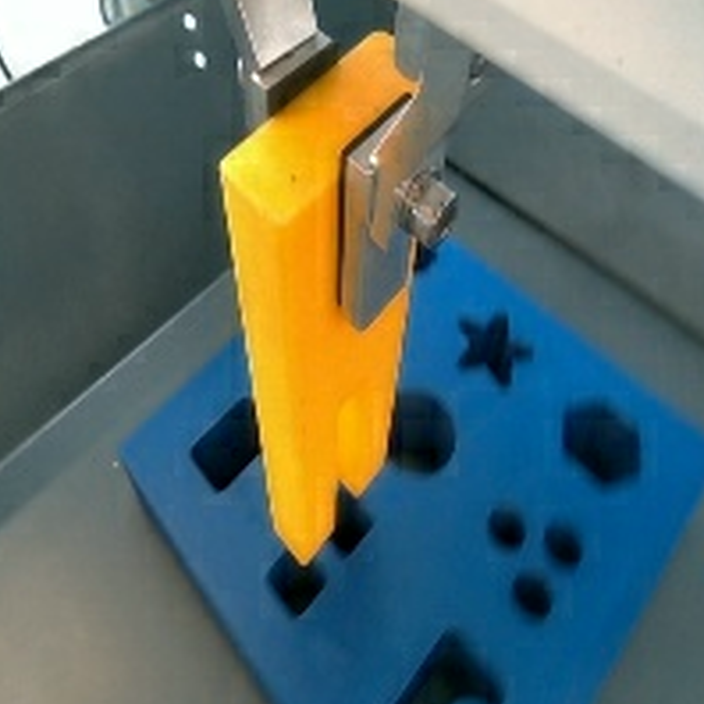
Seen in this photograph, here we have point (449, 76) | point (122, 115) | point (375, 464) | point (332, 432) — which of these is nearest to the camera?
point (449, 76)

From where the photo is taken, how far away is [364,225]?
0.409 ft

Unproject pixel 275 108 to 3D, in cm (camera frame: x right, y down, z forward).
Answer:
(-1.8, -4.2, 12.8)

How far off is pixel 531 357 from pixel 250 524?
0.580ft

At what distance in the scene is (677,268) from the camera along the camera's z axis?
40.8 centimetres

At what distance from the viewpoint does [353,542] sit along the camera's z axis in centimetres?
30.1

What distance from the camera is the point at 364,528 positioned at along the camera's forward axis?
0.291 m

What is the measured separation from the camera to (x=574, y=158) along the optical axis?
44.5cm

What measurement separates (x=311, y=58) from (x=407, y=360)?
0.211 metres

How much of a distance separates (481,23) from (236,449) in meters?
0.282

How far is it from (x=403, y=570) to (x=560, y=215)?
280mm

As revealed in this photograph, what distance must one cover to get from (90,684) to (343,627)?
0.143 metres

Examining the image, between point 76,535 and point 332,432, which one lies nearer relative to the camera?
point 332,432

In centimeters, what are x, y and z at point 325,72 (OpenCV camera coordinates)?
(-0.7, -5.1, 13.4)

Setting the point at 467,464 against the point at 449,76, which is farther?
the point at 467,464

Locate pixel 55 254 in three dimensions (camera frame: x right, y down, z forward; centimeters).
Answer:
(-18.8, -4.7, 33.7)

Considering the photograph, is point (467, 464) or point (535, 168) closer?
point (467, 464)

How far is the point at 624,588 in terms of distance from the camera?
265mm

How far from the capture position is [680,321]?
408mm

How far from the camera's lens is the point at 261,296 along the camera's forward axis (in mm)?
137

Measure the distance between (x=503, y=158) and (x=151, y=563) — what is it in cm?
36.0

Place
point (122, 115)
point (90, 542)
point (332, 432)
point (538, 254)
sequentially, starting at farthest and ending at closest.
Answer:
point (538, 254), point (122, 115), point (90, 542), point (332, 432)

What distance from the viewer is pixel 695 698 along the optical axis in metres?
0.291
